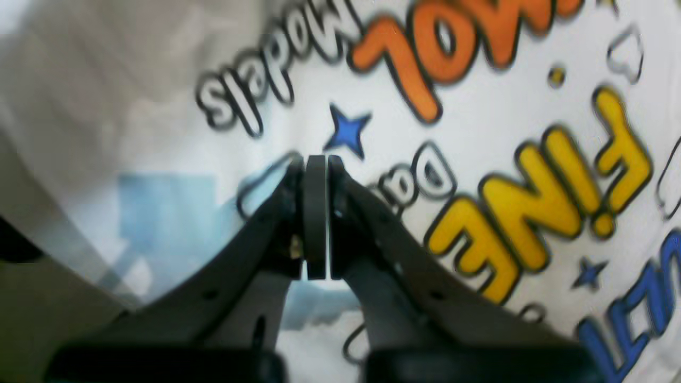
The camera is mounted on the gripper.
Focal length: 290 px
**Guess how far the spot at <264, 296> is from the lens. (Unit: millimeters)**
That's 72 millimeters.

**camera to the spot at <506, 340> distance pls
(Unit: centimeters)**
Somewhere near 5 centimeters.

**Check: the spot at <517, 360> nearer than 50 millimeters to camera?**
Yep.

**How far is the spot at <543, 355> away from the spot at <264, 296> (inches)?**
It comes to 2 inches.

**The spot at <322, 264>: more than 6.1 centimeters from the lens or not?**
Yep.

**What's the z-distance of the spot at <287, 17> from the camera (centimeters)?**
Estimated at 14 centimeters.

